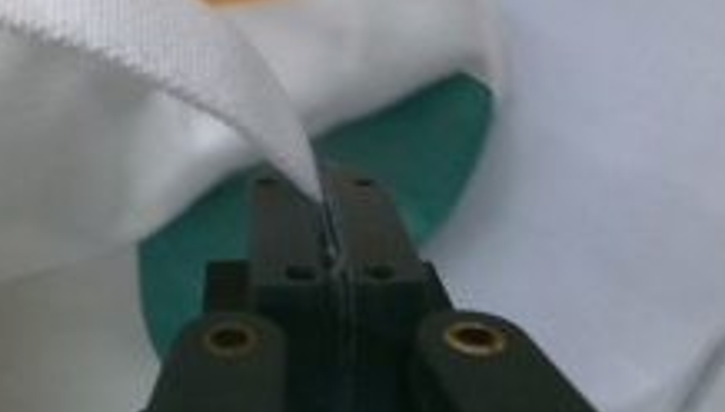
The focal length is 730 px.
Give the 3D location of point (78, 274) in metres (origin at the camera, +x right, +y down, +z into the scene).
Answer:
(-0.088, 0.021, 0.215)

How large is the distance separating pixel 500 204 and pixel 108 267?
125 millimetres

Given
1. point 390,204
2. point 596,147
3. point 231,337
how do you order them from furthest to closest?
1. point 596,147
2. point 390,204
3. point 231,337

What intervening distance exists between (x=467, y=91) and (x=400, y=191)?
0.032 metres

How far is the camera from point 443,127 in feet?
0.642

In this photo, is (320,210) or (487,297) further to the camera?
(487,297)

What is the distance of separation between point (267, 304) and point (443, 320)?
0.019 metres

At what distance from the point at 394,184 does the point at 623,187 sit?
0.082m

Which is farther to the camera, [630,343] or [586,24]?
[586,24]

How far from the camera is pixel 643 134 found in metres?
0.247

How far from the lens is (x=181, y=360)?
0.217ft

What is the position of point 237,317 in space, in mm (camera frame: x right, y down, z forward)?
(-13, 12, 74)

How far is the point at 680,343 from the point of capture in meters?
0.218

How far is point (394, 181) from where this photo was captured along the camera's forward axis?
0.653 ft

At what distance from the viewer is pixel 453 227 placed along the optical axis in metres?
0.235

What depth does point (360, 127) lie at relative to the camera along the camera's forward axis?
0.191m

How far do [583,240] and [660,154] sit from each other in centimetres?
3.9

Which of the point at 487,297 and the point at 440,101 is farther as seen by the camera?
the point at 487,297

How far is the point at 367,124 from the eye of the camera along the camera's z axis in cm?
19.0

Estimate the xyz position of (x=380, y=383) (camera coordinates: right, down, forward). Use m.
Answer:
(0.002, 0.020, 0.084)

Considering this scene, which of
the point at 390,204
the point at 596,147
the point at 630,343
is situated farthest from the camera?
the point at 596,147

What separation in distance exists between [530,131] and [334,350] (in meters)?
0.181

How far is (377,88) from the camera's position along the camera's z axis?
17.5cm
